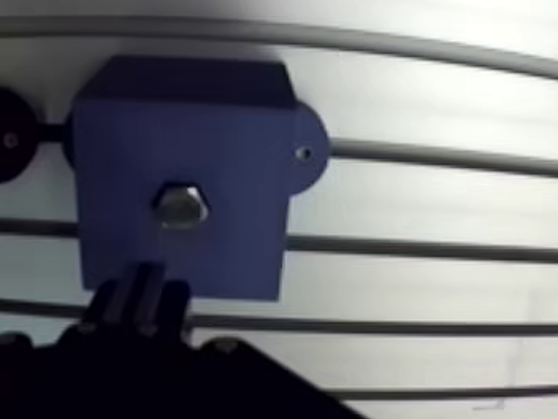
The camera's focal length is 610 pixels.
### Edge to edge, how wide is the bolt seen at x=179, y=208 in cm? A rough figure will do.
2

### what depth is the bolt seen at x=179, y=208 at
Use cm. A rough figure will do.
20

